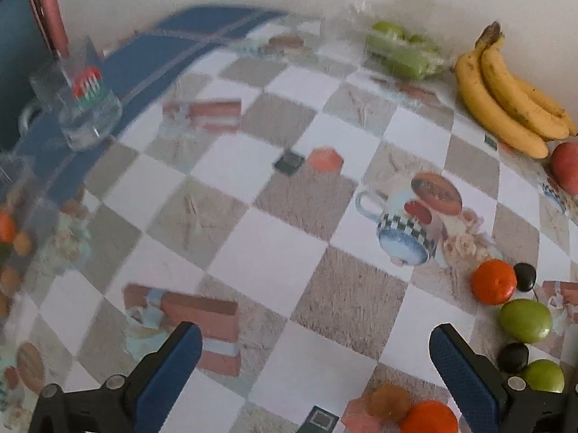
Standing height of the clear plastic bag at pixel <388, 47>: 53 mm.
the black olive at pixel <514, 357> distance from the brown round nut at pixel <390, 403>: 112 mm.
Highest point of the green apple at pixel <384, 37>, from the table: 54 mm.
